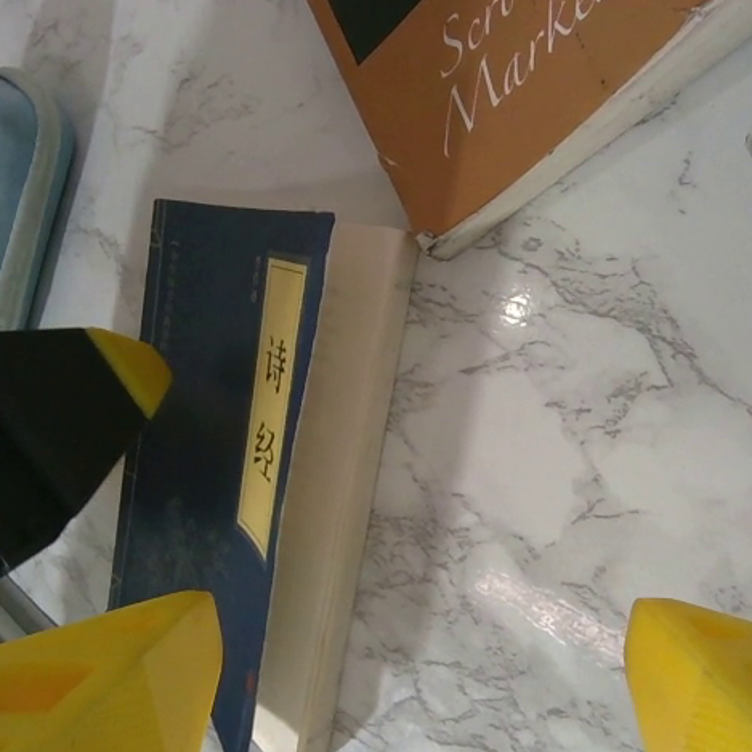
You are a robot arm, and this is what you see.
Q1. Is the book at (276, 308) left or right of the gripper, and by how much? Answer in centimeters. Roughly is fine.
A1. left: 5 centimeters

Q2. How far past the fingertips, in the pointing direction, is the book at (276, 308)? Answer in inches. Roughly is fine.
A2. 5 inches

